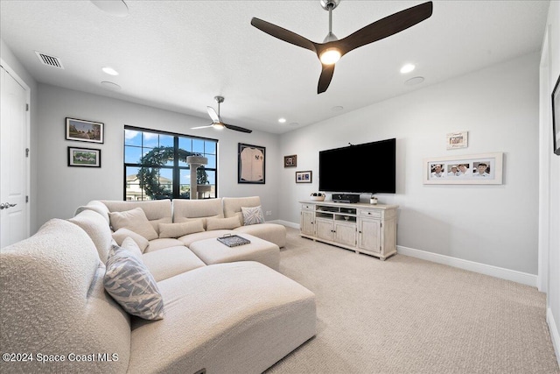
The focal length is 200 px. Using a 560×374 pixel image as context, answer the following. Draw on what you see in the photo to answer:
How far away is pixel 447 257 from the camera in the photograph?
2.92 metres

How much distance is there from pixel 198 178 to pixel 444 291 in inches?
186

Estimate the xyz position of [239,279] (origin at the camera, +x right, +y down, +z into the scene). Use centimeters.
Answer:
(-30, 69, 151)

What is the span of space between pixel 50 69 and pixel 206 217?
2.88m

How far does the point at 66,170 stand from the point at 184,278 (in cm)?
335

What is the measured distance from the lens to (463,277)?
2.54m

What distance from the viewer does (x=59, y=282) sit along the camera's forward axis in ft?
2.21

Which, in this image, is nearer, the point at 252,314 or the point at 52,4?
the point at 252,314

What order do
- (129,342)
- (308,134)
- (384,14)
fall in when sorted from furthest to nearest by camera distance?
(308,134), (384,14), (129,342)

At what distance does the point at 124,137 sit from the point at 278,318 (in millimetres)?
4215

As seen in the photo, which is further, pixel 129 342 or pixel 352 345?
pixel 352 345

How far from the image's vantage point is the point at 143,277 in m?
1.11

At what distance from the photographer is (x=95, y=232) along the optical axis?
1314 millimetres

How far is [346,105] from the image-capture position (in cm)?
388

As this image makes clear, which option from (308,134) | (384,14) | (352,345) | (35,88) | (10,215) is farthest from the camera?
(308,134)

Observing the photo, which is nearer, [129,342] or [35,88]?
[129,342]

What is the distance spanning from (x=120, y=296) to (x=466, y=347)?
7.44ft

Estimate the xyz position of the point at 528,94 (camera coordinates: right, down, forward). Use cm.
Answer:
(289, -108, 235)

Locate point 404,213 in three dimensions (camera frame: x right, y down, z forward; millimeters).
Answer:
(2082, 438, 3383)

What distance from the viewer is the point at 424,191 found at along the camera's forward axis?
3160mm

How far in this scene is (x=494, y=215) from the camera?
256 cm

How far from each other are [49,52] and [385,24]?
351 centimetres

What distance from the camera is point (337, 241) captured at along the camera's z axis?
12.3 feet
